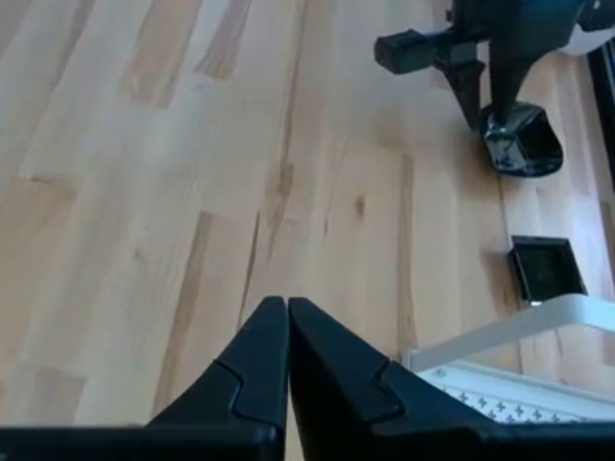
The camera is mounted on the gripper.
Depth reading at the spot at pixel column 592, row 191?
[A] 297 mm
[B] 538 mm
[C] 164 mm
[B] 538 mm

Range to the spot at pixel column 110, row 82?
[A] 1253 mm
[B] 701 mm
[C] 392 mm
[C] 392 mm

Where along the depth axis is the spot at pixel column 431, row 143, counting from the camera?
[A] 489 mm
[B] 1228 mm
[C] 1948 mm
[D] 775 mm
[A] 489 mm

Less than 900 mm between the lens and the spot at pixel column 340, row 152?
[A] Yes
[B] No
[A] Yes

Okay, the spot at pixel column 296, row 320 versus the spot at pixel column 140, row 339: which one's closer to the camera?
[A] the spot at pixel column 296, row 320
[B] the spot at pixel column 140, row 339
[A] the spot at pixel column 296, row 320

